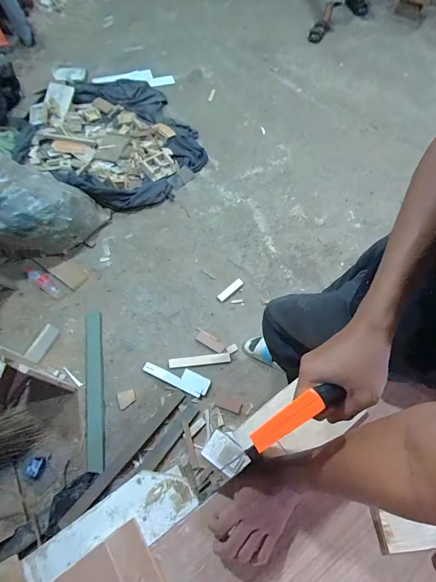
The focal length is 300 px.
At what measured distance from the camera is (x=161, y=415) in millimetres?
1172

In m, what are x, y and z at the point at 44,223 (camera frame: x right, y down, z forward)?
(-0.734, -0.284, 1.270)

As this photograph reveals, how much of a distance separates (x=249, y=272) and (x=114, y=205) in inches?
30.31

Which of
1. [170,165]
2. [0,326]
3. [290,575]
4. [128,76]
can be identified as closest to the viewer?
[290,575]

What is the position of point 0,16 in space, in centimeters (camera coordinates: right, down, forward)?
(-137.0, -172.6, 189.2)

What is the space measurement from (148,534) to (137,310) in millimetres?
1017

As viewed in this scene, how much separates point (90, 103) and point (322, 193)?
1478mm

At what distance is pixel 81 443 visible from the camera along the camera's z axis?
1.15 meters

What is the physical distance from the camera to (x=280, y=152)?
178.7 centimetres

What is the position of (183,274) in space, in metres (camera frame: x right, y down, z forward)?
(-0.167, -0.079, 1.449)

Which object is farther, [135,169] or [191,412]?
[135,169]

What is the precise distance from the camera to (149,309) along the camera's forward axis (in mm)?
1381

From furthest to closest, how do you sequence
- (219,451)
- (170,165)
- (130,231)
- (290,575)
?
1. (170,165)
2. (130,231)
3. (219,451)
4. (290,575)

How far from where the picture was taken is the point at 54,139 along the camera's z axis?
165.8 cm

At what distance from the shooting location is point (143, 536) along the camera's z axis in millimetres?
431

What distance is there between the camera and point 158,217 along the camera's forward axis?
1.59 m

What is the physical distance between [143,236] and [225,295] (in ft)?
1.74

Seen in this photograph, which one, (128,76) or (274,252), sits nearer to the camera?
(274,252)

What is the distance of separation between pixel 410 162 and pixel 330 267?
3.001 ft

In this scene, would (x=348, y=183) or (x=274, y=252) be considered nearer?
(x=274, y=252)

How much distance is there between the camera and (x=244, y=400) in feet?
3.91

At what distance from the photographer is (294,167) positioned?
5.687 ft

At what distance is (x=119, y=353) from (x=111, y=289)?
0.30m
